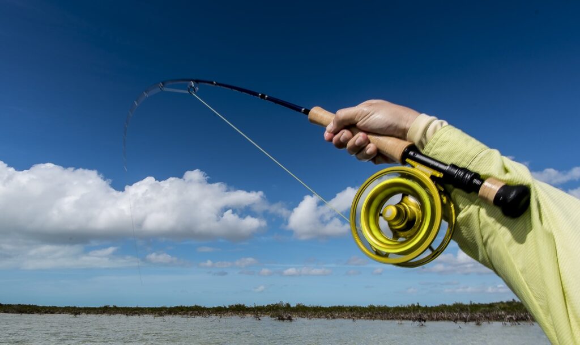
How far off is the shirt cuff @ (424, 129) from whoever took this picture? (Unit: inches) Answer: About 33.8 inches.
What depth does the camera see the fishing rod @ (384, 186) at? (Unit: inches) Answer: About 36.1 inches.
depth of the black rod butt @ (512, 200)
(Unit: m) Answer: About 0.685 meters.
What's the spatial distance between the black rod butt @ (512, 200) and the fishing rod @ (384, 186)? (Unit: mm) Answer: About 270 millimeters.
